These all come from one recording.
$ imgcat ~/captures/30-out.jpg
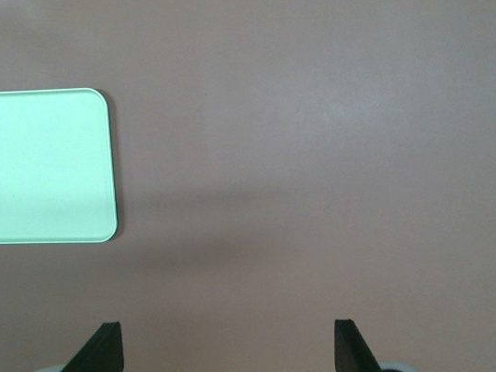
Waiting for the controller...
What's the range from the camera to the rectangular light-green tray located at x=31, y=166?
The depth is 0.637 m.
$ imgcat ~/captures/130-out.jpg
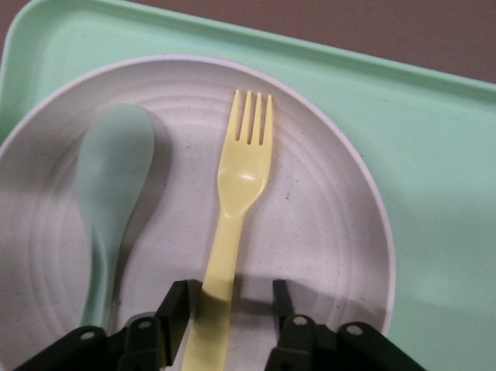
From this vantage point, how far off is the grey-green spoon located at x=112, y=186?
It's about 0.142 m away.
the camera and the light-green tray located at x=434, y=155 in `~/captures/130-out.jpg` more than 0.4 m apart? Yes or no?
No
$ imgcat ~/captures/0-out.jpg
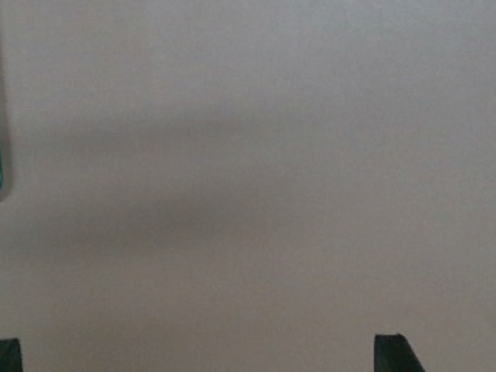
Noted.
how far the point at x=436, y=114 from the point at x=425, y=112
approx 0.011 m
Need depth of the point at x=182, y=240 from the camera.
It's about 0.639 m away.
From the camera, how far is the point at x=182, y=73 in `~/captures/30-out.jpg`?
Approximately 0.601 m.
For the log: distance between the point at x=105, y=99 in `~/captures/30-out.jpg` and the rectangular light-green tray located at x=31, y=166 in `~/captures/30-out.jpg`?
I'd say 0.182 m.
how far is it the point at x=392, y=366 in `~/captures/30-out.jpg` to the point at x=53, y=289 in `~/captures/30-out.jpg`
They're about 0.630 m apart.
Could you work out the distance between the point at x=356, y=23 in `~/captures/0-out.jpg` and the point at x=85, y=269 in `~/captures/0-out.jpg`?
Around 0.383 m.
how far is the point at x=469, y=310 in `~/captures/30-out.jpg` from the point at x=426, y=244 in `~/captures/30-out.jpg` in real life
roughly 0.143 m
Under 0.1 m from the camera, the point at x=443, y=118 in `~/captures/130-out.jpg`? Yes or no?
No
